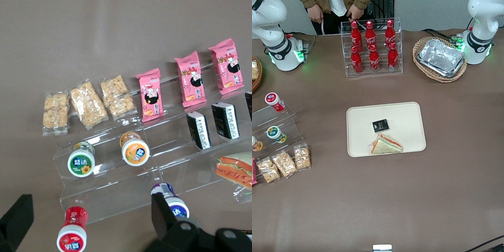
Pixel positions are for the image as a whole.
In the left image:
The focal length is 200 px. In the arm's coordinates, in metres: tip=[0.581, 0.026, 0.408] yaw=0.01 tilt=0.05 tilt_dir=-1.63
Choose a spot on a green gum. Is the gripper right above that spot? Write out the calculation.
Green gum: at (80, 162)
Where the gripper would land: (104, 122)
Gap right in the picture ≈ -0.046 m
Gap up in the picture ≈ -0.063 m
Picture right, in the arm's axes = (cos(yaw), sin(yaw)) = (cos(0.01), sin(0.01)) = (1.000, 0.010)
Picture up, in the arm's axes = (-sin(yaw), cos(yaw)) = (-0.010, 1.000)
Move = gap right × picture right + gap up × picture up = -0.046 × (1.000, 0.010) + (-0.063) × (-0.010, 1.000) = (-0.045, -0.063) m
New position = tip + move = (0.581, 0.026) + (-0.045, -0.063) = (0.536, -0.037) m
Length of the move = √((-0.045)² + (-0.063)²) = 0.077 m
Lined up (within 0.02 m)? 0.077 ≥ 0.02, so no
